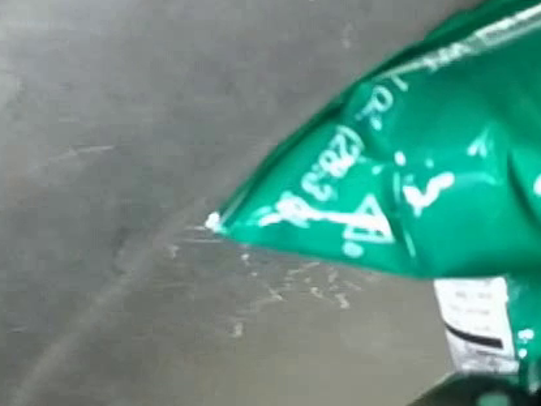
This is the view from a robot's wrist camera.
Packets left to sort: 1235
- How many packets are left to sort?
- 1235 packets
- Please report the distance between the lens and point <98, 306>. Roughly is fine. Answer in a sentence.
- Seen from the camera, point <98, 306> lies at a depth of 300 mm.
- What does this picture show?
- A shiny green bag with white printing is seen close up against a grey, scratched-looking surface.
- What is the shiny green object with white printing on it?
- A plastic packet
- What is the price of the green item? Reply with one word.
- Unknown
- How far is the packet at <510, 146> from me, looking through this camera? Roughly is fine. Answer in a sentence.
- Measured from the camera, the packet at <510, 146> is 128 mm away.
